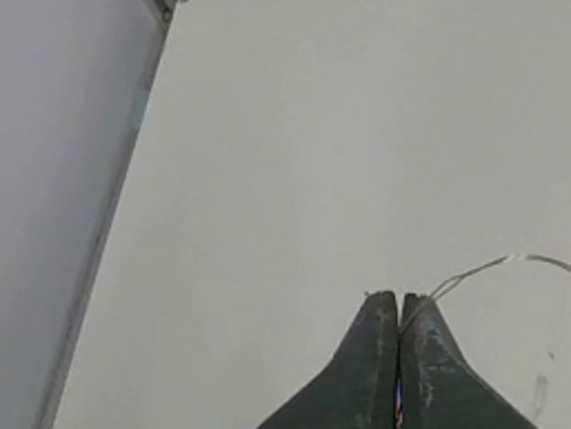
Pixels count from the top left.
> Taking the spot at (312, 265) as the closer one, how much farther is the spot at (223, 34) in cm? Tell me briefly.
It's 12.8 cm farther away.
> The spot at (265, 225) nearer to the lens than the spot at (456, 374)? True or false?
false
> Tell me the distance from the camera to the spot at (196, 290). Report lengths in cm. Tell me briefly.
Roughly 56.0 cm from the viewpoint.
